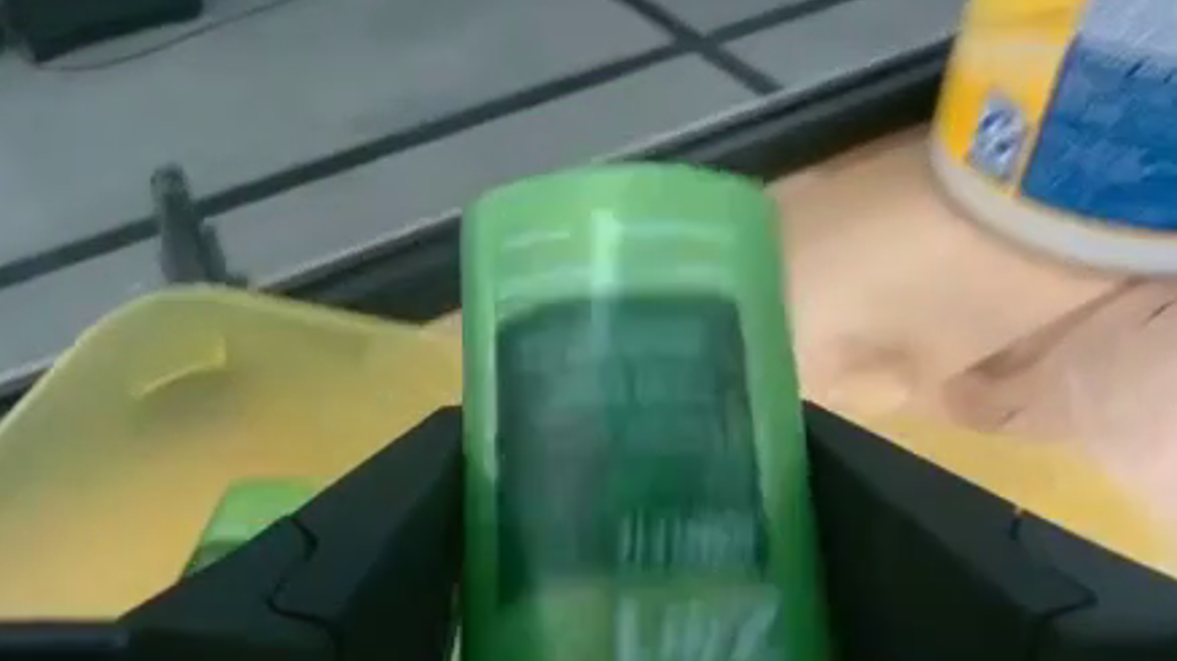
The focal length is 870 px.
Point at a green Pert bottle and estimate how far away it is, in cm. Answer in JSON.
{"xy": [646, 635], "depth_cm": 7.6}
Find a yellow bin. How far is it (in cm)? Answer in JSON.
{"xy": [221, 388], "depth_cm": 18.3}
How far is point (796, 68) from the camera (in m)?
2.214
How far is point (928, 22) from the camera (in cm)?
236.2
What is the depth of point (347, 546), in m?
0.068
